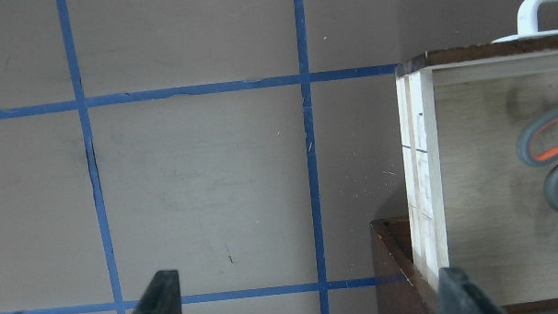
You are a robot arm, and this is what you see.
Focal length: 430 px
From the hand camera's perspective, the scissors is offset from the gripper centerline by 1.3 cm up.
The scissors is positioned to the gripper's right.
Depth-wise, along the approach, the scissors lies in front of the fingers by 19.1 cm.
